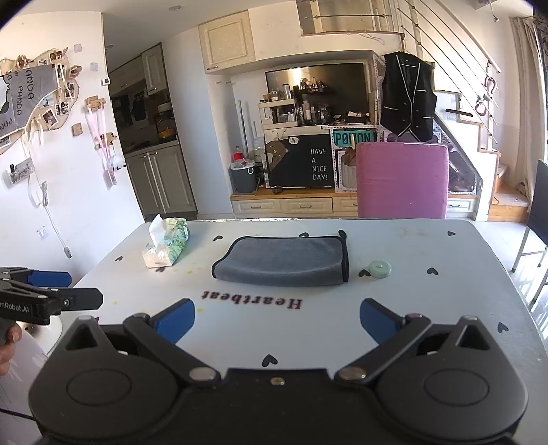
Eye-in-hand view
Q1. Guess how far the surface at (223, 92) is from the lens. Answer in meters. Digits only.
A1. 2.20

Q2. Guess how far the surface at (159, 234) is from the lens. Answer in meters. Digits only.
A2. 0.67

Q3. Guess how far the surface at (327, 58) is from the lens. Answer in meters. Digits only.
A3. 1.82

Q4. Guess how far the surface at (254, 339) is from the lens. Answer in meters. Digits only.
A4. 0.43

